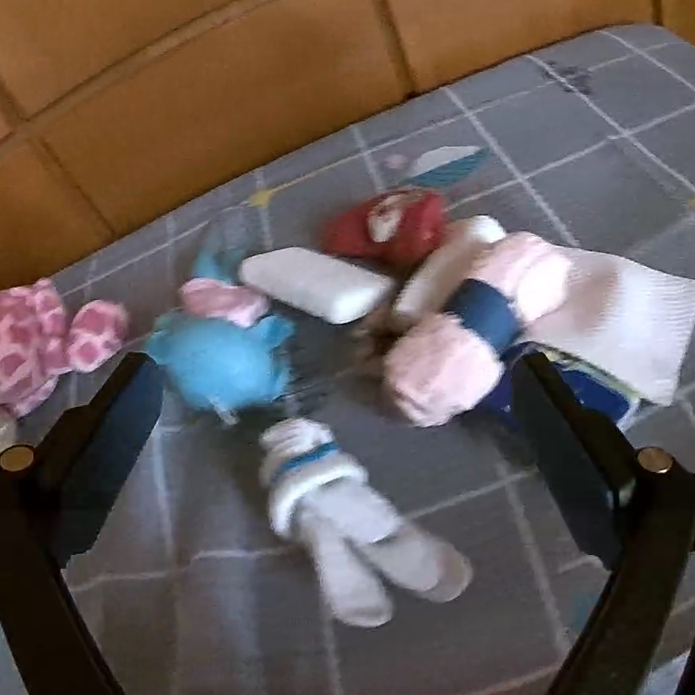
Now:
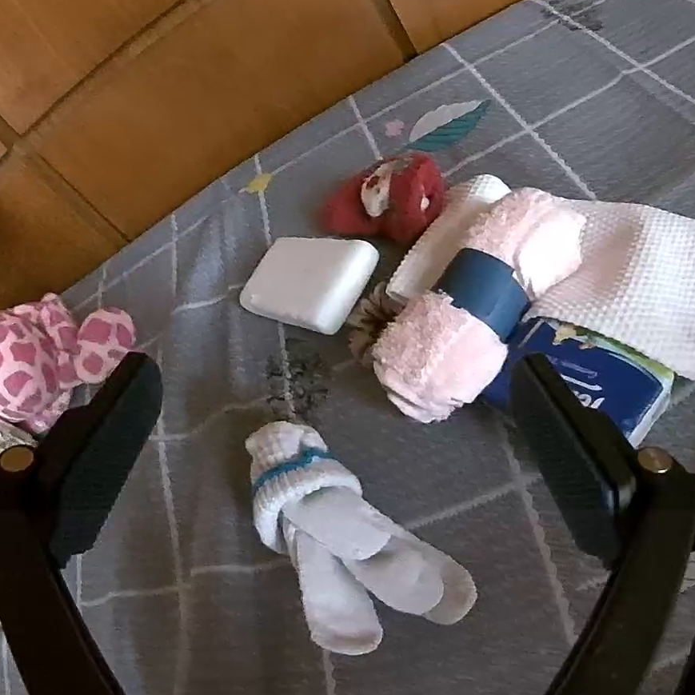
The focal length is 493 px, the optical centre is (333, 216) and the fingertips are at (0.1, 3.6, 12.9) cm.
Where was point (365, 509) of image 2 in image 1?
[375, 498]
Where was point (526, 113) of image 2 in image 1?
[520, 164]
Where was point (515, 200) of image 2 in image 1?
[514, 241]
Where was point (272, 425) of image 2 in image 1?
[288, 421]
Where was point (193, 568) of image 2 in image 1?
[195, 553]
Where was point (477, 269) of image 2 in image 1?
[480, 297]
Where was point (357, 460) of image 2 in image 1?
[361, 456]
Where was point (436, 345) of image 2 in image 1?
[444, 358]
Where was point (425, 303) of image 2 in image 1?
[435, 322]
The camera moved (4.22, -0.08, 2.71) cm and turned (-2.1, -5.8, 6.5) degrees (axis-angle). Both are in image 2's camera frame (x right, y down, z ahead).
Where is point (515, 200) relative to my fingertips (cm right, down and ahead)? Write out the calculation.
Same point in image 1: (514, 241)
Lens distortion: small
With the camera's turn undone = (514, 241) rotated by (2.1, 5.8, -6.5) degrees = (574, 199)
Shift in x = 574 - 515 = 59 px
Pixels from centre = 574 - 333 = 241 px
Depth = (focal length * move right - pixels from centre * move ahead) / shift = (493 * 4.22 - 241 * 2.71) / 59 = (2080.46 - 653.11) / 59 = 1427.35 / 59 = 24.2 cm
Right of the camera ~ 9.4 cm
Down from the camera ~ -0.8 cm
From the fingertips = (right, down, depth) - fingertips = (9.4, -0.8, 24.2) - (0.1, 3.6, 12.9) = (9.3, -4.4, 11.3) cm
Between the fingers? no
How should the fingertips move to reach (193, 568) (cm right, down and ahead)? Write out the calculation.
Same point in image 1: (195, 553)
Lens distortion: too large to triangulate
Estimated depth ~ 21.5 cm
Right of the camera ~ -7.8 cm
Down from the camera ~ 19.6 cm
From the fingertips = (right, down, depth) - fingertips = (-7.8, 19.6, 21.5) - (0.1, 3.6, 12.9) = (-7.9, 16.0, 8.6) cm
Between the fingers? no
